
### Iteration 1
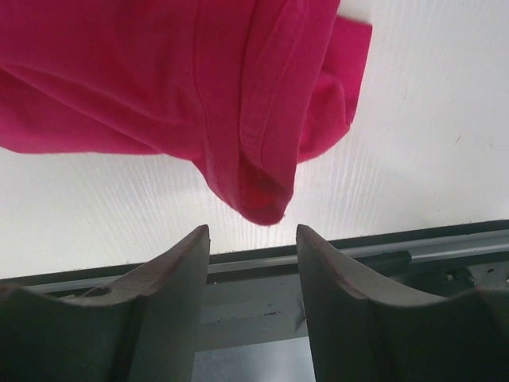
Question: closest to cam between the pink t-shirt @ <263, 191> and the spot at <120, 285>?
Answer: spot at <120, 285>

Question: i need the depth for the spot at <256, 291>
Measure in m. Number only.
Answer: 0.285

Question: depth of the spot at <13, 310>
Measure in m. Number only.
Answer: 0.033


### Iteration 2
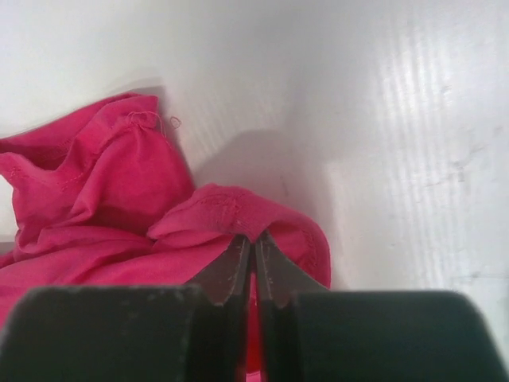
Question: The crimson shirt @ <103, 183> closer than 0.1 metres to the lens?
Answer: no

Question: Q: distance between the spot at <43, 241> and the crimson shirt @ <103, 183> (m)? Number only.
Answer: 0.055

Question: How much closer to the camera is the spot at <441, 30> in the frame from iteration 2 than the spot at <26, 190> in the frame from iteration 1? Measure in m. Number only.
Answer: 0.055


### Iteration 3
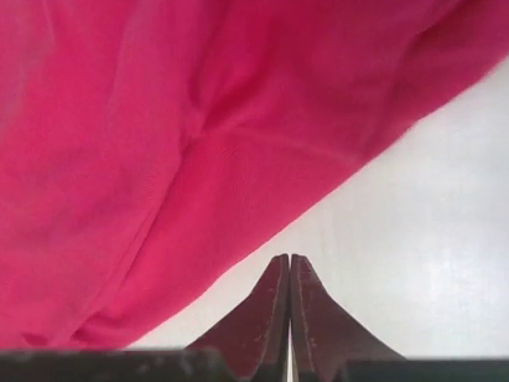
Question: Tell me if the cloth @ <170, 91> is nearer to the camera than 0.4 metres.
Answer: yes

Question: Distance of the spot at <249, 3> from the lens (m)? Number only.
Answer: 0.184

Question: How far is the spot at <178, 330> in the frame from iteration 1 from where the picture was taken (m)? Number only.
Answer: 0.085

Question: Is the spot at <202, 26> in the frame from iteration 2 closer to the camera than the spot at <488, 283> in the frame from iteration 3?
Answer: yes

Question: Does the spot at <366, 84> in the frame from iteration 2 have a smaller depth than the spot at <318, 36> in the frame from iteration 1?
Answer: no

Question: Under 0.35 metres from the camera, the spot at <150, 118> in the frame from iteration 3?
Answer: yes

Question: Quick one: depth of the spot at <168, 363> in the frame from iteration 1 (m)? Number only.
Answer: 0.077

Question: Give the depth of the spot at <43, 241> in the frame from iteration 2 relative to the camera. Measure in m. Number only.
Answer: 0.184

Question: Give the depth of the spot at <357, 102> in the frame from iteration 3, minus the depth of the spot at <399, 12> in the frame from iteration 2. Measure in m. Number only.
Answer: 0.062

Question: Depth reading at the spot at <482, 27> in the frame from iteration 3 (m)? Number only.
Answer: 0.161

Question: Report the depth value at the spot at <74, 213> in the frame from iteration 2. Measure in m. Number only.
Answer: 0.181

